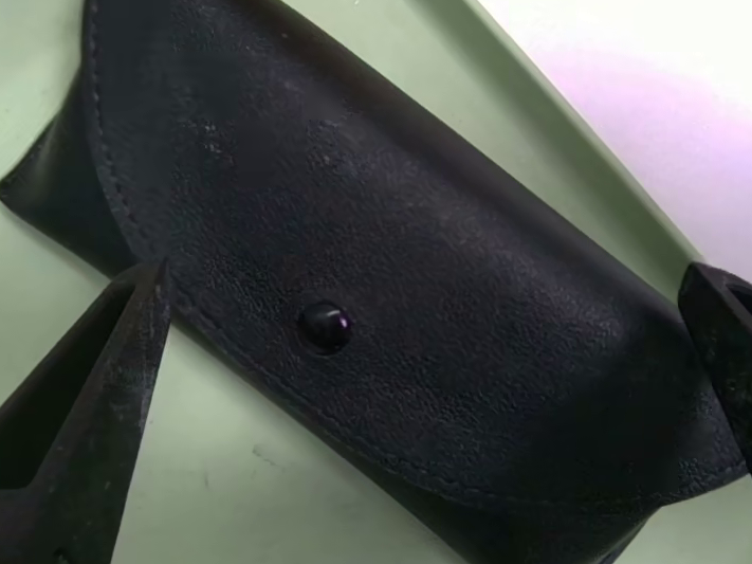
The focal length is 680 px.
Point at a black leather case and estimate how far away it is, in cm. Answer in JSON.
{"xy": [234, 152], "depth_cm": 13.2}
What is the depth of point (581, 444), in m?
0.130
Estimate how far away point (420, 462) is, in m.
0.133
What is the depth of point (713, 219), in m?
0.176
